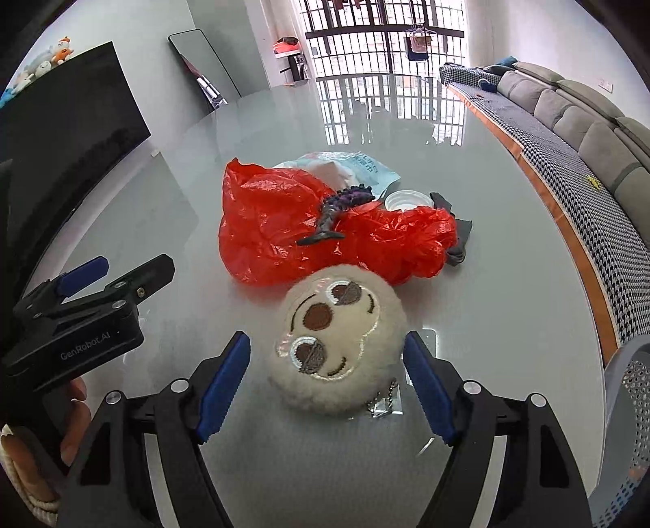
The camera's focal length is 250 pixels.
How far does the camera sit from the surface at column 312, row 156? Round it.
Estimated at 21 centimeters.
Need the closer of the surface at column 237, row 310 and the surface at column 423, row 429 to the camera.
The surface at column 423, row 429 is closer to the camera.
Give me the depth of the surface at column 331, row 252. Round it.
The surface at column 331, row 252 sits about 14 centimeters away.
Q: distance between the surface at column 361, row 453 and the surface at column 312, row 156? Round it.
23 centimeters or so.
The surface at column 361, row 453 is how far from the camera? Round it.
The camera is 10 centimeters from the surface at column 361, row 453.
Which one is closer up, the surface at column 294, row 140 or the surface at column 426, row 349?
The surface at column 426, row 349 is nearer.
